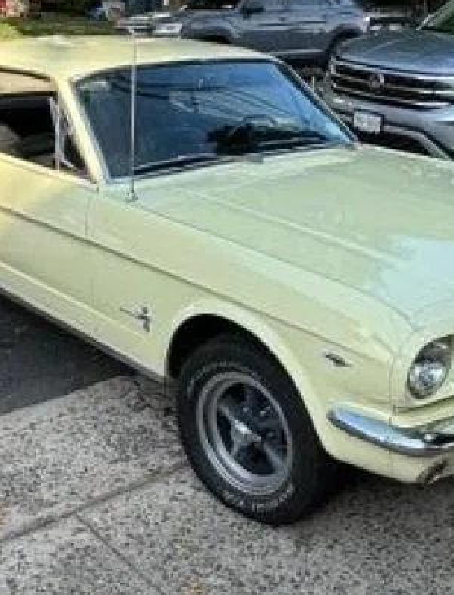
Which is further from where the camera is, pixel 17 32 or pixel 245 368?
pixel 17 32

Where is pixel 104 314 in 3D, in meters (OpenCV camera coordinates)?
(-0.48, 0.06, 3.76)

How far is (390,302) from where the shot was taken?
2770 millimetres

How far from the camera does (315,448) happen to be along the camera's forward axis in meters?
3.04

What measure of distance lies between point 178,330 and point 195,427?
1.15 ft

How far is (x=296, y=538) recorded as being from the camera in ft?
10.8

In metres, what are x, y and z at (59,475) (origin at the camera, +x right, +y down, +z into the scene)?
(-0.62, 0.66, 3.64)

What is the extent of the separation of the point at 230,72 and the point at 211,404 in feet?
5.92

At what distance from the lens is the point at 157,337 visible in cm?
350

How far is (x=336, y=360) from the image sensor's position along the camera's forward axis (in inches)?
110

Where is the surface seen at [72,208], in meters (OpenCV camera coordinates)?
(-0.62, -0.36, 3.82)

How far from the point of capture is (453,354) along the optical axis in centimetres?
279

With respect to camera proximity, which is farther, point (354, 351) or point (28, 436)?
point (28, 436)

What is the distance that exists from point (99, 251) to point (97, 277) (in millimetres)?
108

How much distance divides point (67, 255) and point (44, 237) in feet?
0.62

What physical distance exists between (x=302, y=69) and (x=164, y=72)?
12.3m

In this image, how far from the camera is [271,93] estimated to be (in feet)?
15.0

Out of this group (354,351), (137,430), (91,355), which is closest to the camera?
(354,351)

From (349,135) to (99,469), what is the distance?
6.82 ft

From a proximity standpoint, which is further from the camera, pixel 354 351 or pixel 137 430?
pixel 137 430

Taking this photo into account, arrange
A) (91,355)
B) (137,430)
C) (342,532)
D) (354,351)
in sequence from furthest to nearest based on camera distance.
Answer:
(91,355) → (137,430) → (342,532) → (354,351)

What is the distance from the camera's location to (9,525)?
10.9 feet

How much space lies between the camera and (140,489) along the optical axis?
357 centimetres
